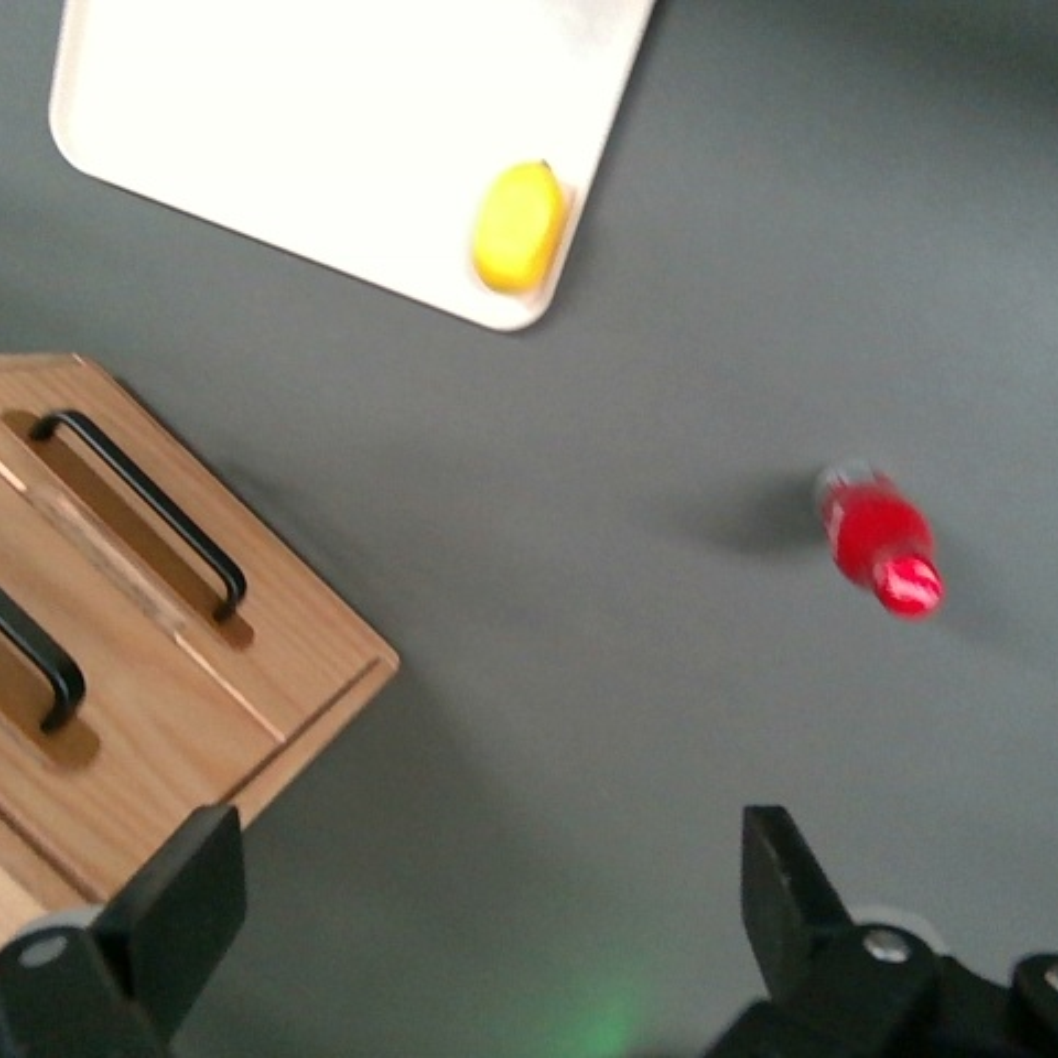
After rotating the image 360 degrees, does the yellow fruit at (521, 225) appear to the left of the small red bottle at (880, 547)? yes
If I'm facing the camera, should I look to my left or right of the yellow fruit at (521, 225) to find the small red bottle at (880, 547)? left
